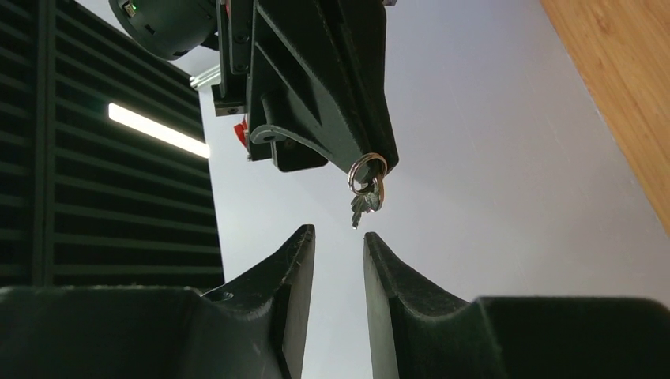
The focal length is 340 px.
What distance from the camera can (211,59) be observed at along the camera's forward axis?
3.239ft

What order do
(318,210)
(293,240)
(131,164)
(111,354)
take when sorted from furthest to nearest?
(131,164), (318,210), (293,240), (111,354)

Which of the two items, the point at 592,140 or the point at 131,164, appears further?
the point at 131,164

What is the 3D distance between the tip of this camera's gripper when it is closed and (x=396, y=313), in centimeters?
8.7

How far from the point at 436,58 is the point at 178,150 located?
203.7 centimetres

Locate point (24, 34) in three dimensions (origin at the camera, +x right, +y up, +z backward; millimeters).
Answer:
(-1533, 770, -1640)

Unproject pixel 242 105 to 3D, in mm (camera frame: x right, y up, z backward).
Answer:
(-57, 51, -197)

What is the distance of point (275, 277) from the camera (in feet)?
0.291

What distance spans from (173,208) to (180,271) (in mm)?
396

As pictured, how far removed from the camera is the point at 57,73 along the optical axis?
5.636 ft

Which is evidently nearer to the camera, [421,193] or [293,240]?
[293,240]

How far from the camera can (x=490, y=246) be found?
0.677 metres

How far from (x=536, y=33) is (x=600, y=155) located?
29.6 cm

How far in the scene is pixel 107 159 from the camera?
1.820 m

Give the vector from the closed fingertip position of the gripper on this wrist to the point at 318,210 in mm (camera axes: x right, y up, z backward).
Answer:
(-54, -24, -693)

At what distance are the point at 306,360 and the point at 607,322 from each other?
0.841 m

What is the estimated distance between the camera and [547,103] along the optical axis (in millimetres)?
692

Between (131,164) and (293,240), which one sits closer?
(293,240)

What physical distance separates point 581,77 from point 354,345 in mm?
726

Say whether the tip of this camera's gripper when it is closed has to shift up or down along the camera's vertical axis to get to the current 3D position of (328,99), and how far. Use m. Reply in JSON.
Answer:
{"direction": "up", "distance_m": 0.051}

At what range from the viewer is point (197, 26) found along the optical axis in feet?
0.704

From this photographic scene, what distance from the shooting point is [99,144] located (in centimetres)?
180.2

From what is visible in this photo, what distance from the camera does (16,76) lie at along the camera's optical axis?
1.547 metres

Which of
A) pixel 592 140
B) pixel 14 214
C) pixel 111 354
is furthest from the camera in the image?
pixel 14 214

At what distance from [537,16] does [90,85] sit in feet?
7.044

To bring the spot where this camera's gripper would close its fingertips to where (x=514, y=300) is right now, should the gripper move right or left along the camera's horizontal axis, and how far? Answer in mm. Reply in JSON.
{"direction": "right", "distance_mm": 19}

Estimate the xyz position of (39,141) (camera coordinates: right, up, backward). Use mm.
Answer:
(-1354, 231, -1515)
